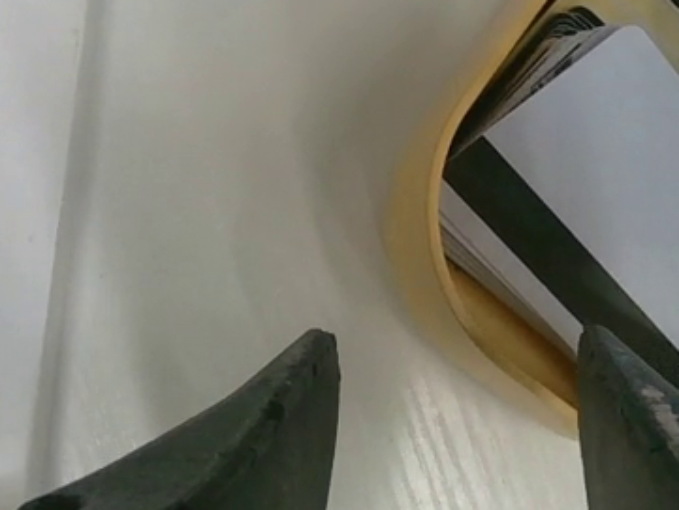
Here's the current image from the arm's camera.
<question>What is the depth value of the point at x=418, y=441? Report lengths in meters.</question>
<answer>The camera is 0.193 m from the point at x=418, y=441.</answer>
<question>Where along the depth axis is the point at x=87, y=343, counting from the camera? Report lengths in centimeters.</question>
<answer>The point at x=87, y=343 sits about 18.0 cm away.</answer>
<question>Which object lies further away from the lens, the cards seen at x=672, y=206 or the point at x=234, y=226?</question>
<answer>The point at x=234, y=226 is the farther one.</answer>
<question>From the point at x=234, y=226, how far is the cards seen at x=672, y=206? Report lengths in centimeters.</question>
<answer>Straight line: 9.5 cm.</answer>
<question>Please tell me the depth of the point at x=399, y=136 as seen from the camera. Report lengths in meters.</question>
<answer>Its depth is about 0.198 m.</answer>
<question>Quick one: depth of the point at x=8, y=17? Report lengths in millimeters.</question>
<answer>It's 164 mm away.</answer>
